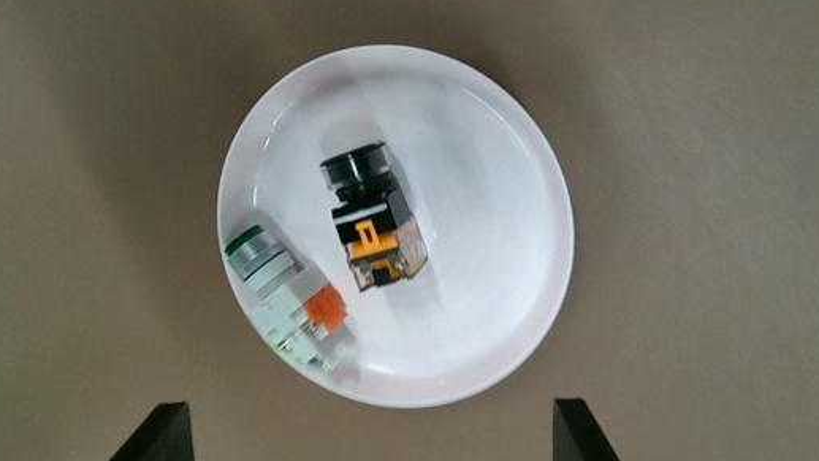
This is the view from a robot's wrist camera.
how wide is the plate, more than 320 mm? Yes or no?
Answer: no
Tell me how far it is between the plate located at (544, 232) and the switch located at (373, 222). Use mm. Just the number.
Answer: 82
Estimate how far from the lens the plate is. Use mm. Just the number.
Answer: 295
